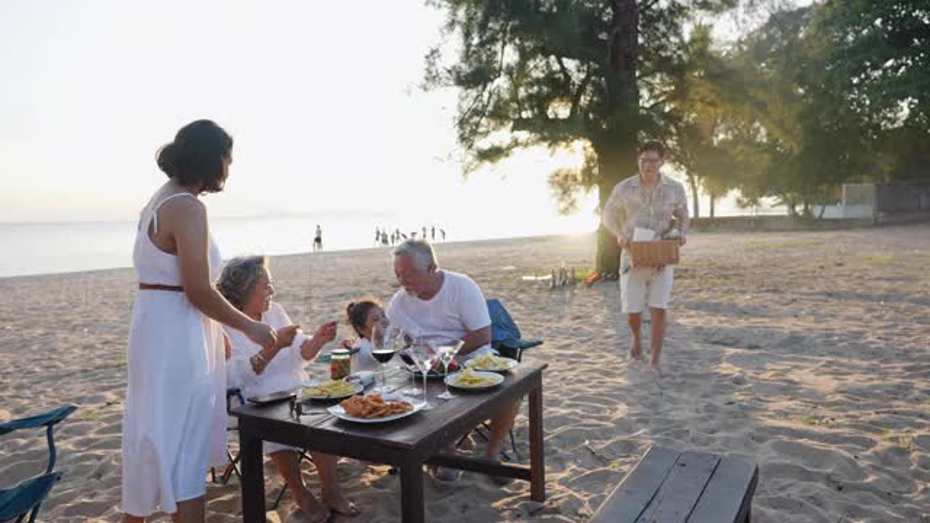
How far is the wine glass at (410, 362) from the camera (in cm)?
275.6
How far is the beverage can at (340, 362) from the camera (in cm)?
294.8
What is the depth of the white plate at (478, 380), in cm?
277.1
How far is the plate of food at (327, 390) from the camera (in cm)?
264.5
